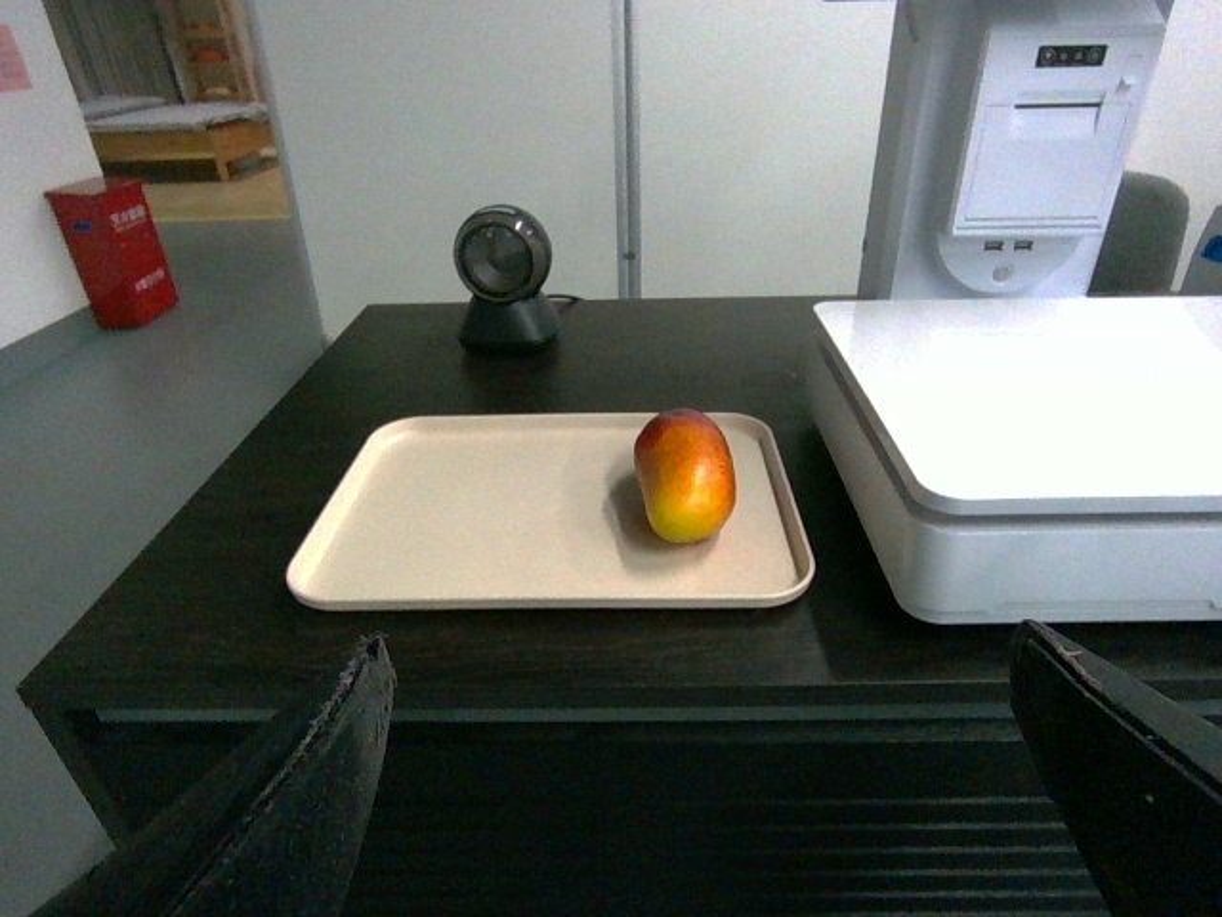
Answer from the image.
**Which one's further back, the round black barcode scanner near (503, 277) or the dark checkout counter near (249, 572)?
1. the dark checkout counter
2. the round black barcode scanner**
2.

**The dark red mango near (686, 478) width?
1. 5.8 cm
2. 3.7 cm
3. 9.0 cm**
1.

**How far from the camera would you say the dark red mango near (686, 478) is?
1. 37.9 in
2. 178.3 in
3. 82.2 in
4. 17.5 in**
4.

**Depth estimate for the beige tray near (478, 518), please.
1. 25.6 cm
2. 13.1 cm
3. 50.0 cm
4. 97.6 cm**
3.

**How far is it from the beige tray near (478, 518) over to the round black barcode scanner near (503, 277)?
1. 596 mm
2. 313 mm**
2.

